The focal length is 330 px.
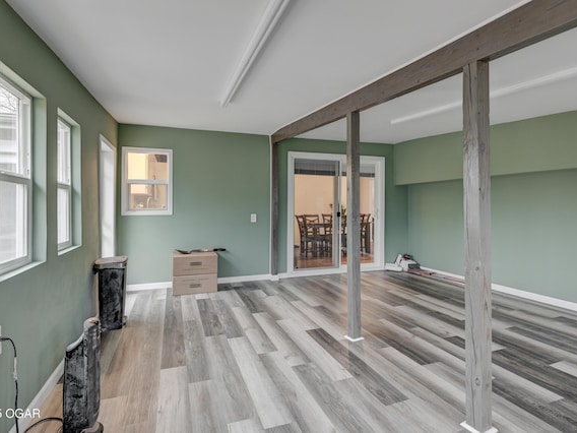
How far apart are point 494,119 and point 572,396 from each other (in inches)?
139

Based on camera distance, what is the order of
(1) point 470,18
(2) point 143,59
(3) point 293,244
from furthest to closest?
(3) point 293,244
(2) point 143,59
(1) point 470,18

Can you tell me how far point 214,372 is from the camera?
2660 mm

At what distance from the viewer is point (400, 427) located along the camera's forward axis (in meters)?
1.99

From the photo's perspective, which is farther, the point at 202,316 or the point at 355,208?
the point at 202,316

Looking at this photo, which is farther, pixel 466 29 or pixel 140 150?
pixel 140 150

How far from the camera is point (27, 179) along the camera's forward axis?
227 cm

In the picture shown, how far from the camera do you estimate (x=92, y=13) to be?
2082 mm

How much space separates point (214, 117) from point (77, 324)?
3.01 m

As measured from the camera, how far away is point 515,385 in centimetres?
244

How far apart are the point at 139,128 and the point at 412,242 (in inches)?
216

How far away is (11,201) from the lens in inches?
84.3

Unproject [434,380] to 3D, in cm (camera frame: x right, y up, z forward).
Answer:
(111, -125, 251)

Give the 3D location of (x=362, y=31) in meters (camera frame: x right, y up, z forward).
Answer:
(0.51, 1.28, 2.27)

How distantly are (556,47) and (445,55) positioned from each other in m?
0.85

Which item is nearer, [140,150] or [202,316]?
[202,316]

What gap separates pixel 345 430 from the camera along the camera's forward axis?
1960mm

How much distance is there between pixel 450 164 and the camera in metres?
5.51

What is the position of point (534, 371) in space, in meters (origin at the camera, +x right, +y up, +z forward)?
(1.98, -1.25, 2.64)

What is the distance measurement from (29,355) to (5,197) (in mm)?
1013

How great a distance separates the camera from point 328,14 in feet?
6.78

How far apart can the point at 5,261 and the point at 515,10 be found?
11.0 feet

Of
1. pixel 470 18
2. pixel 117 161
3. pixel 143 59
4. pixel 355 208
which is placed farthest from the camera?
pixel 117 161
